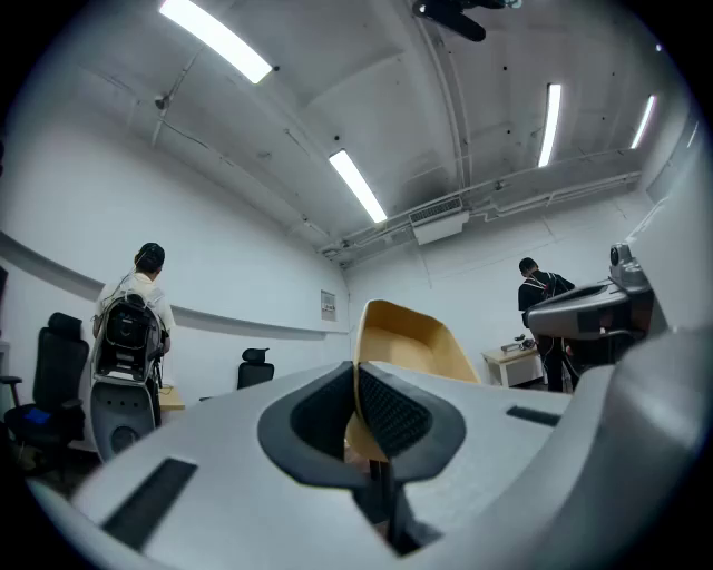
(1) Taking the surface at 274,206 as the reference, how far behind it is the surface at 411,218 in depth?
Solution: 0.40 m
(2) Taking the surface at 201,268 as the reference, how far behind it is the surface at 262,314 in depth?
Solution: 0.57 m
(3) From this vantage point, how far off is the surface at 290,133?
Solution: 1.56 m
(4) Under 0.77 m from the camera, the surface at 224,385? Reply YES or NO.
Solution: NO
